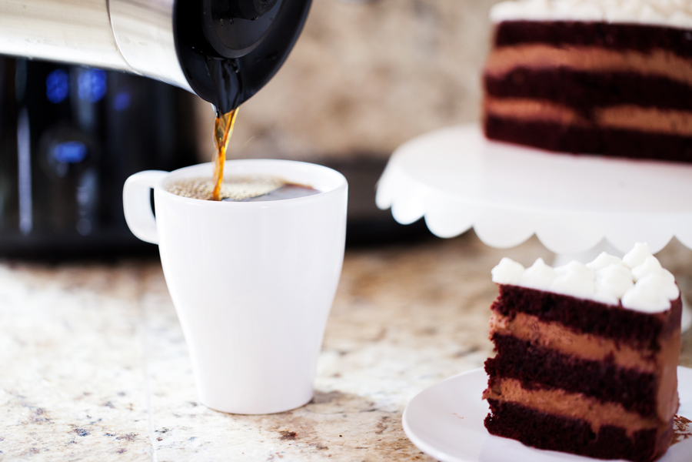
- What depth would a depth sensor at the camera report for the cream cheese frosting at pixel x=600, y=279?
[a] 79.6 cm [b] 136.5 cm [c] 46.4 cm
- c
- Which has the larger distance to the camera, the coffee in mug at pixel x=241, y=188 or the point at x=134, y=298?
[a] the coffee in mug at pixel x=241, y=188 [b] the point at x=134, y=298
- b
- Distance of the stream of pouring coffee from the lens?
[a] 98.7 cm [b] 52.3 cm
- b
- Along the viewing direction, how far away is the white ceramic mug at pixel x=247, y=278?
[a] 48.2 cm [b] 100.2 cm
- a
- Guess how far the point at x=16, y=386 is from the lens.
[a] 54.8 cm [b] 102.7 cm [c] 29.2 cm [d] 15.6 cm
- a
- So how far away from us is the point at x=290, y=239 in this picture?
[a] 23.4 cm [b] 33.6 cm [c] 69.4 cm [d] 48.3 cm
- d
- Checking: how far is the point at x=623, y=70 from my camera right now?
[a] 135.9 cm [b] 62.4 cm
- b
